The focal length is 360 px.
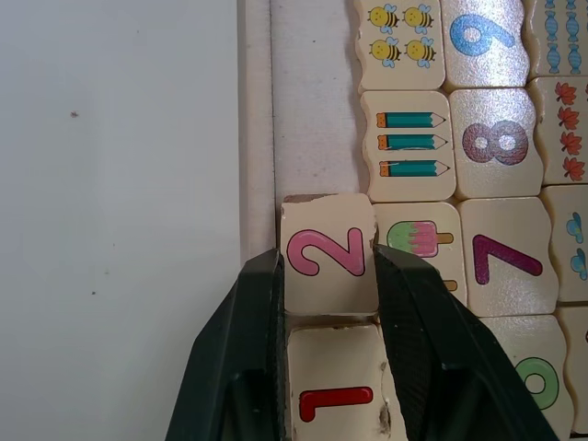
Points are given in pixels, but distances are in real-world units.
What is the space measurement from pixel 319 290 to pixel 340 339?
0.058ft

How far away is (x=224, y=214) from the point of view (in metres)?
0.111

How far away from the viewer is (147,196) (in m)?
0.112

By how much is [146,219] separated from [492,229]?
0.105 metres

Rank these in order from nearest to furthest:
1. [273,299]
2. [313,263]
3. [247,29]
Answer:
[273,299]
[313,263]
[247,29]

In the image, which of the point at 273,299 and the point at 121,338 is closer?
the point at 273,299

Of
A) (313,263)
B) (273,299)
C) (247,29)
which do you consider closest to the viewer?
(273,299)

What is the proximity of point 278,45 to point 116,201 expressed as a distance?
7.2 centimetres

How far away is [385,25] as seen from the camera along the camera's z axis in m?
0.116

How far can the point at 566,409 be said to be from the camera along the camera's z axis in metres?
0.104

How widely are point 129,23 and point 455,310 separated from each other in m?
0.129

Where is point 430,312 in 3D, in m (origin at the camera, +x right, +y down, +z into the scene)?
(0.026, 0.017, 0.068)

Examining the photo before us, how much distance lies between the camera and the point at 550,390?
10.4 centimetres

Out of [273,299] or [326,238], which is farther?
[326,238]

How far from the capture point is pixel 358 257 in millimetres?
98

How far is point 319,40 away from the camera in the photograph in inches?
4.67

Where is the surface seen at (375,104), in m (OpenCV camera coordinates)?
(0.026, -0.036, 0.113)

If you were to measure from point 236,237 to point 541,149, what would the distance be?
10.0cm

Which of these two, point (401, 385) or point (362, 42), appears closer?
point (401, 385)

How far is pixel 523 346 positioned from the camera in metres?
0.105

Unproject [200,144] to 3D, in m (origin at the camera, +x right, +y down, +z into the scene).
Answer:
(-0.030, -0.024, 0.114)

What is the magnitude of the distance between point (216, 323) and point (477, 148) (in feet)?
0.306

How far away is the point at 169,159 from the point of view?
0.113 m
